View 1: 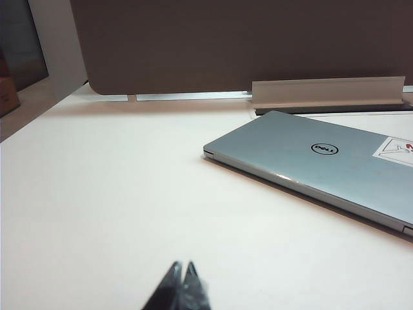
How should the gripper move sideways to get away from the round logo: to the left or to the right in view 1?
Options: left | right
left

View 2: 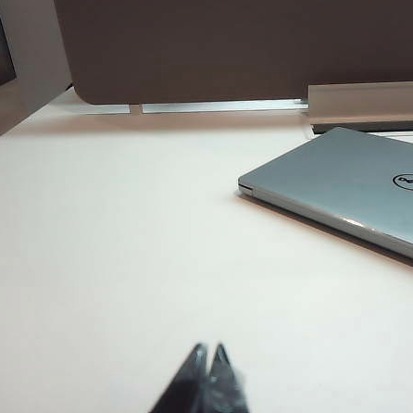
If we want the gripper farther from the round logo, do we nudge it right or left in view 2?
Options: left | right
left

